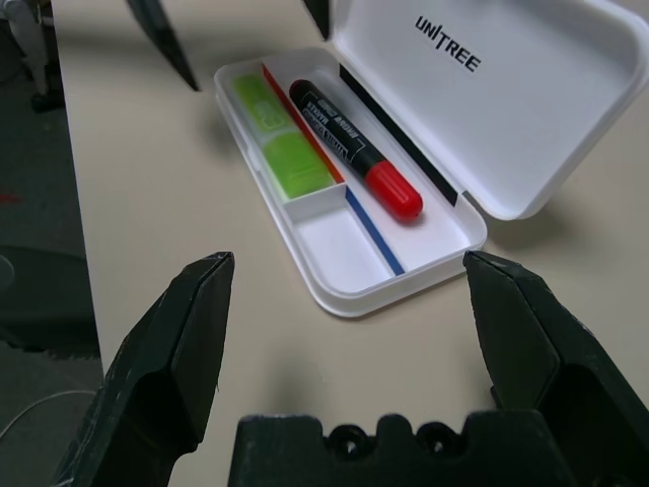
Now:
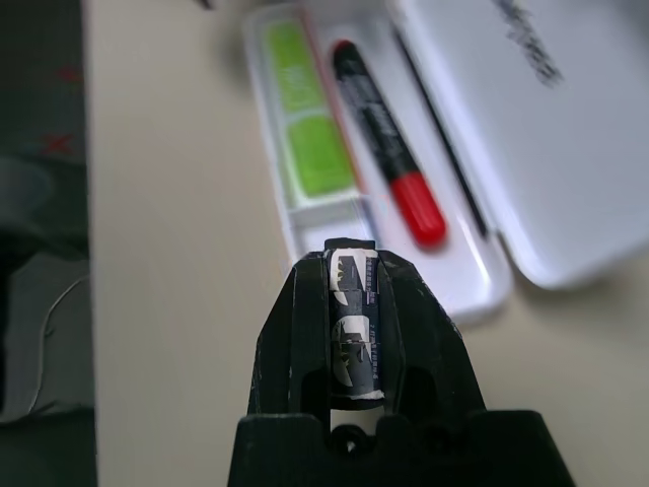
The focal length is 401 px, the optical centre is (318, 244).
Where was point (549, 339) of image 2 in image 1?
hidden
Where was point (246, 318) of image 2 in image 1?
[255, 301]
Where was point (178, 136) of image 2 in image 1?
[166, 167]
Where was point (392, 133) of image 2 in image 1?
[357, 135]
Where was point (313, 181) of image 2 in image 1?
[296, 180]
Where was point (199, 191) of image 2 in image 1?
[192, 206]
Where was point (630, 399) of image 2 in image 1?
[610, 309]
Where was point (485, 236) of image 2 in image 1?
[454, 200]
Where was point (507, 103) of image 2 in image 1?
[444, 94]
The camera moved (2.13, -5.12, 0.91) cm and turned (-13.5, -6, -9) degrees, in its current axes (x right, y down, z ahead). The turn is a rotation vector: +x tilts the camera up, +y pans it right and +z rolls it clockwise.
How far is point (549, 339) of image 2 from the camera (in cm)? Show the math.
In image 1: hidden, so can't triangulate
Depth ≈ 16.7 cm
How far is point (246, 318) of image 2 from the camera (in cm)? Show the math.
In image 1: (255, 301)
Lens distortion: small
With the camera's turn undone = (255, 301) rotated by (13.5, 6, 9) degrees = (297, 199)
Shift in y = 199 - 318 = -119 px
Pixels from centre = 199 - 244 = -45 px
Depth = (focal length × move down - pixels from centre × move ahead) / shift = (401 × (-5.12) - (-45) × 0.91) / (-119) = (-2053.12 - (-40.95)) / (-119) = -2012.17 / (-119) = 16.9 cm
